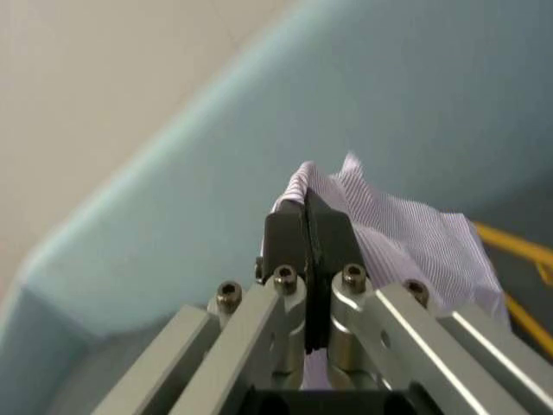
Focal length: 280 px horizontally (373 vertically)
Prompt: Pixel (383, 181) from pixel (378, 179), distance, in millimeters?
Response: 10 mm.

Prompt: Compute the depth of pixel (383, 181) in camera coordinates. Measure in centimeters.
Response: 53.3 cm.

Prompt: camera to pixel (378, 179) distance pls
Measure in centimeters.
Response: 53.4 cm.

